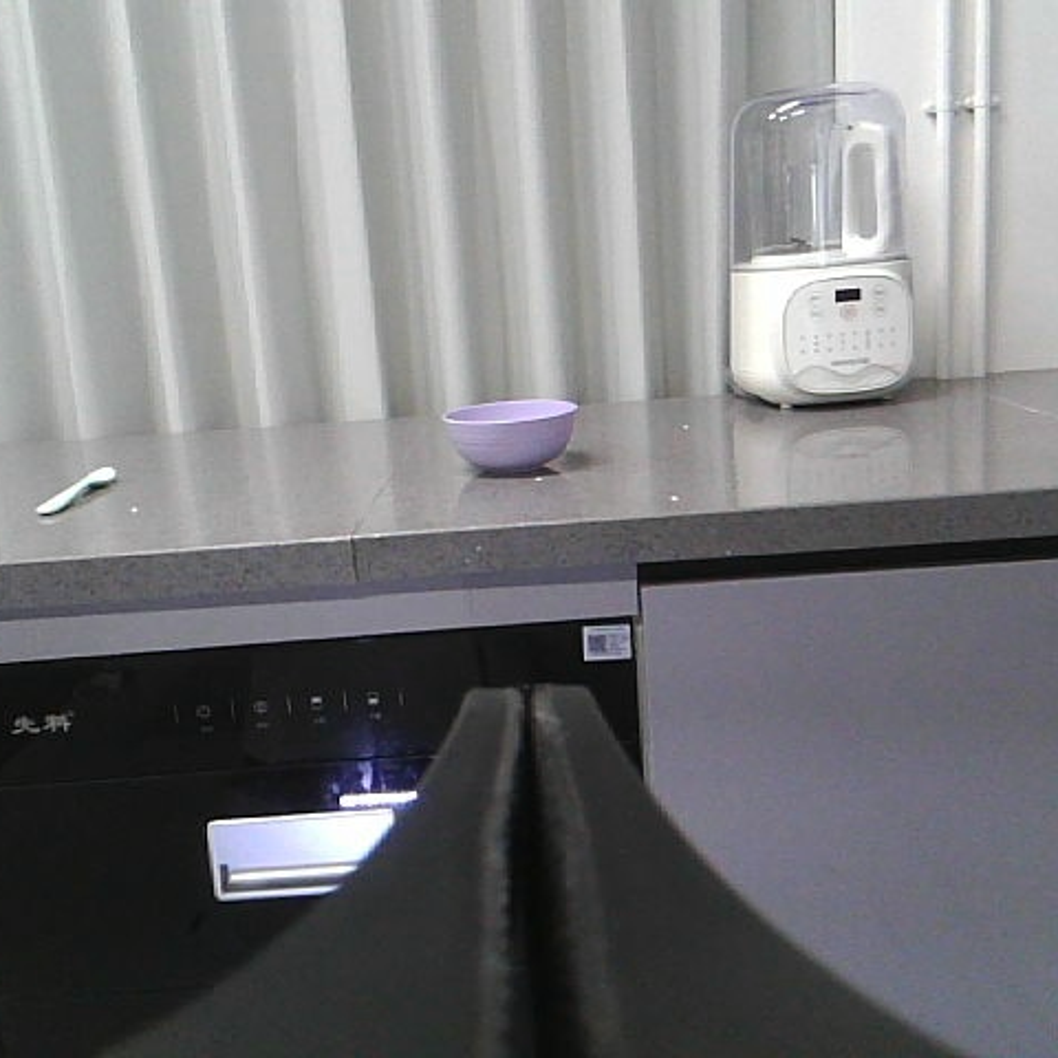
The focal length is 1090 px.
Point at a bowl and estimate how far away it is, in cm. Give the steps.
Position in the image: (503, 435)
Edge pixels: (450, 436), (569, 436)
Apparent span = 569 − 450 = 119 px
Physical span ≈ 11.4 cm
Distance from the camera = focal length × physical span / apparent span = 1090 × 11.4 / 119 = 104.4 cm
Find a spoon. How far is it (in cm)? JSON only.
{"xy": [102, 474], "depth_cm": 115.8}
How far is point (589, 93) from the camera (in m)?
1.43
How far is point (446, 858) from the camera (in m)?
0.08
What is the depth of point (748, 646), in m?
0.90
